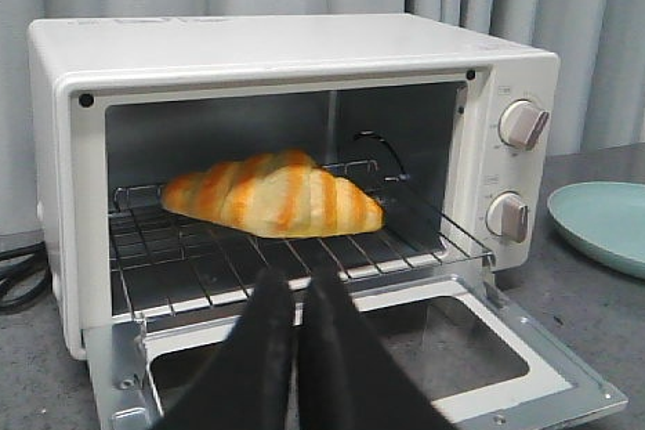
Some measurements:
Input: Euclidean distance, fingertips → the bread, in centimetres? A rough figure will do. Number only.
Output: 33
